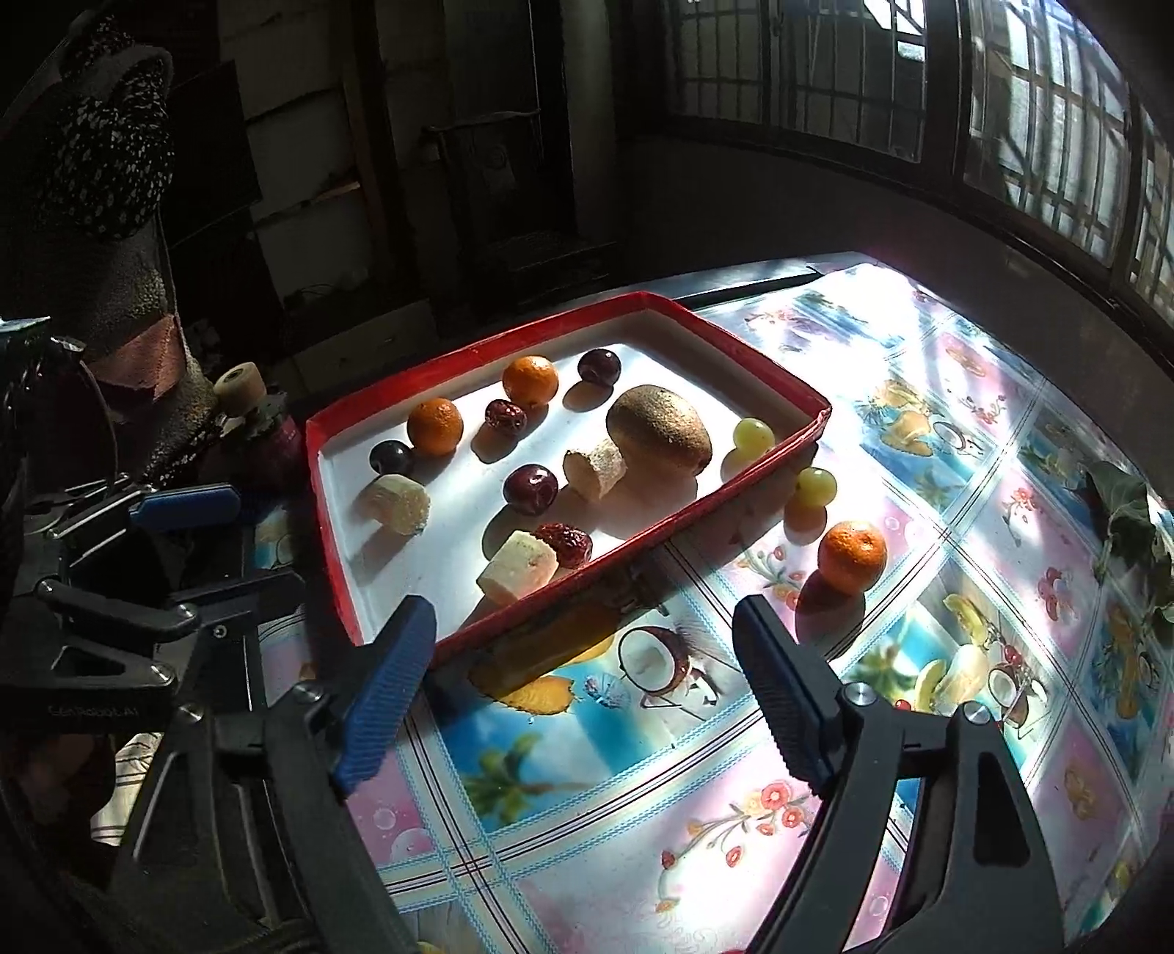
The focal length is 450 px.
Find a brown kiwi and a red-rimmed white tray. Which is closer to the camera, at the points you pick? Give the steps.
Brown kiwi: at (654, 425), depth ≈ 23.2 cm
Red-rimmed white tray: at (662, 343), depth ≈ 35.3 cm
Compare the depths: 23.2 < 35.3
Closer: brown kiwi
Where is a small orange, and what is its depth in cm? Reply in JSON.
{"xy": [853, 551], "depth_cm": 18.0}
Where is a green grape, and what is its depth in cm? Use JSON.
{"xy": [817, 488], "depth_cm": 22.5}
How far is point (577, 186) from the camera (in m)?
1.536
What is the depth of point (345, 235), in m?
1.518
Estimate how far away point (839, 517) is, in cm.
23.0
